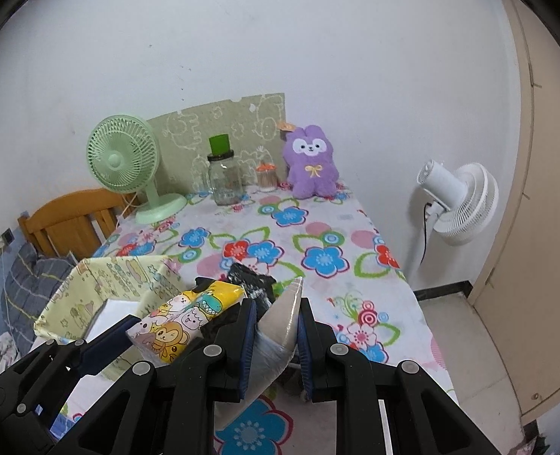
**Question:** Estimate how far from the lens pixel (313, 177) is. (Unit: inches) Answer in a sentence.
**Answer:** From the viewpoint of this photo, pixel (313, 177) is 23.0in away.

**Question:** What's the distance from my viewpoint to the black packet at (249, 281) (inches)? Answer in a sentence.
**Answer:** From the viewpoint of this photo, the black packet at (249, 281) is 10.2in away.

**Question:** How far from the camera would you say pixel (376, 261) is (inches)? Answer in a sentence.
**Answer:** The range from the camera to pixel (376, 261) is 14.7in.

